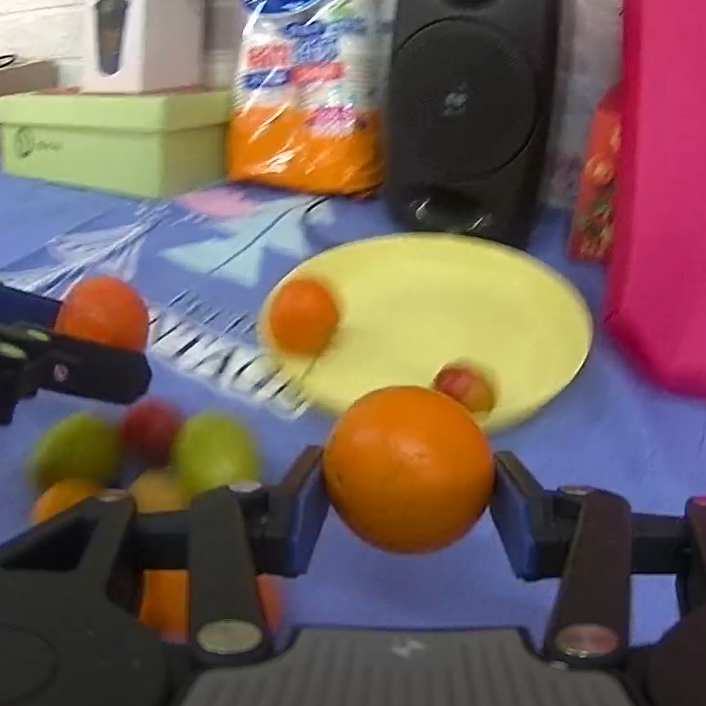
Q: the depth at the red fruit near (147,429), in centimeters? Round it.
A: 24 cm
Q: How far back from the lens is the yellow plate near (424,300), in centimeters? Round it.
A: 38 cm
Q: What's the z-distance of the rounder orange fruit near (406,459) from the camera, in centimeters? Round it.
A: 11 cm
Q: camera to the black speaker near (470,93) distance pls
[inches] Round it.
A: 16 in
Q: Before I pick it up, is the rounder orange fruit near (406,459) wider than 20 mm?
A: Yes
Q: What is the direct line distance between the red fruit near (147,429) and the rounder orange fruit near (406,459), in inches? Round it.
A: 7 in
